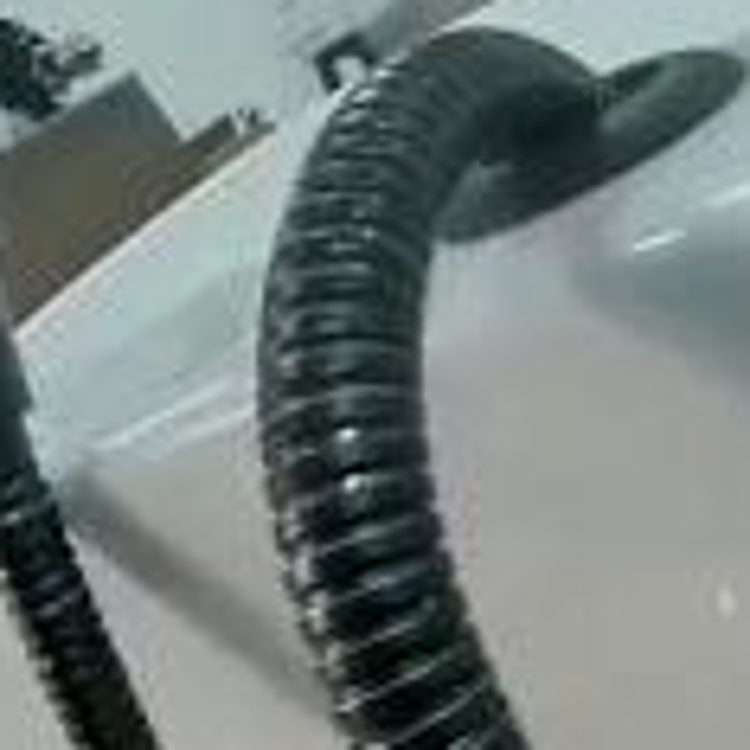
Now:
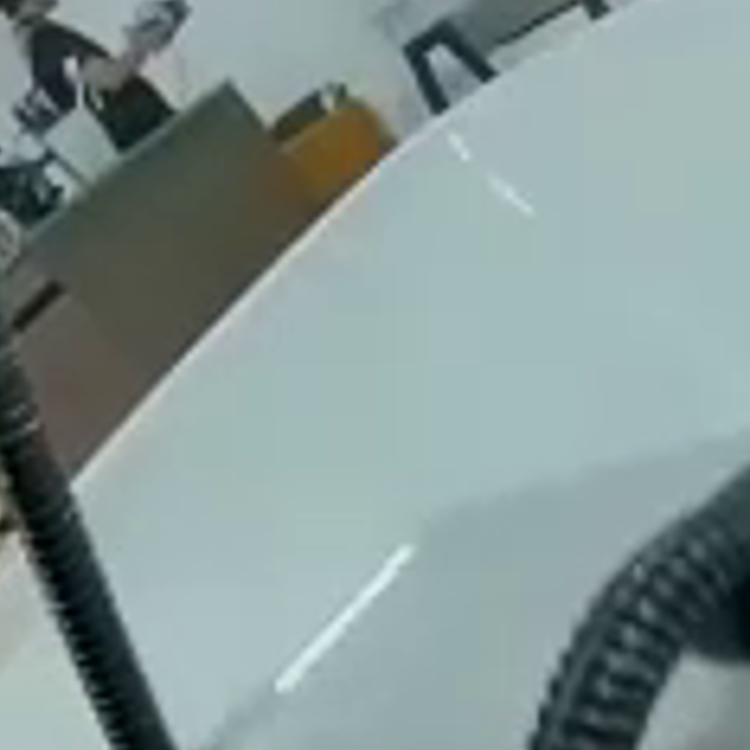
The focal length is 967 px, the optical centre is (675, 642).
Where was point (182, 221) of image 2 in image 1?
[84, 186]
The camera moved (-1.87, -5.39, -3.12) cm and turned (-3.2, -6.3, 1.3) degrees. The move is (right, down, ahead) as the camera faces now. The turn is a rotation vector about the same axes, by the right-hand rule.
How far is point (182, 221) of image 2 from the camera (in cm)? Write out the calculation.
In image 1: (84, 186)
Lens distortion: too large to triangulate
Estimated depth ≈ 128.6 cm
